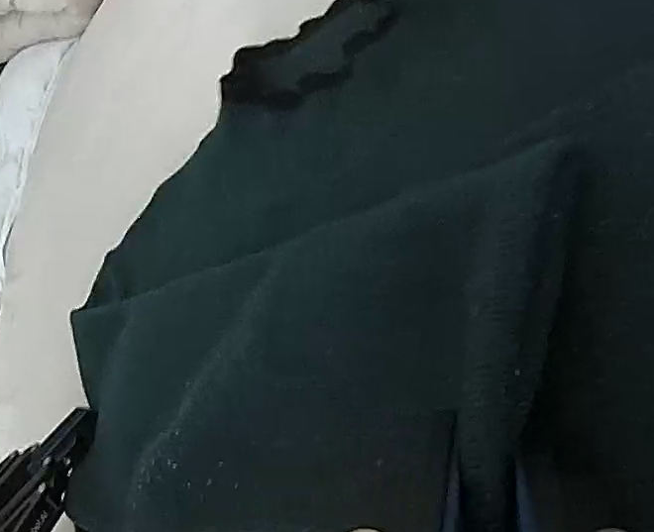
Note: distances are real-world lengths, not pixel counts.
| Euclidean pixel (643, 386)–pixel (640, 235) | 3 cm |
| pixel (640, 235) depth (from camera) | 11 cm |
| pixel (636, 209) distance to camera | 11 cm |
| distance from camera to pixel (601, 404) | 10 cm |
